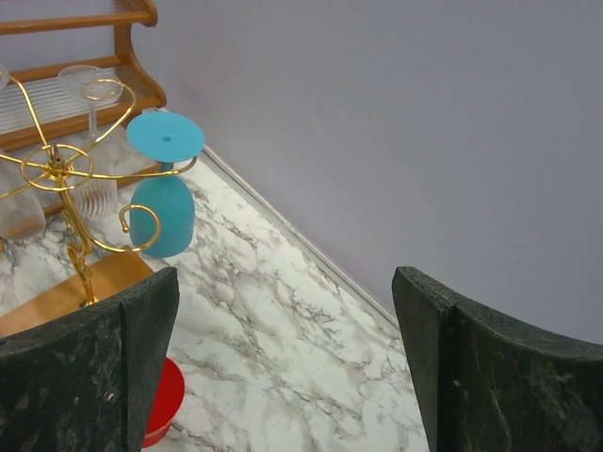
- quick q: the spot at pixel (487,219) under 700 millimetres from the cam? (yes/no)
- Yes.
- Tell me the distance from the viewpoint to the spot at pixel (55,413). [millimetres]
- Roughly 72 millimetres.
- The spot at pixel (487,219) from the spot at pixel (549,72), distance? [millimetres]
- About 218 millimetres.
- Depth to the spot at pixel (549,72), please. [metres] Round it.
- Roughly 0.43 metres from the viewpoint.
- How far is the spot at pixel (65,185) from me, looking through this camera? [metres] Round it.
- About 0.34 metres.
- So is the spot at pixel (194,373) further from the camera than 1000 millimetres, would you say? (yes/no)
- No.
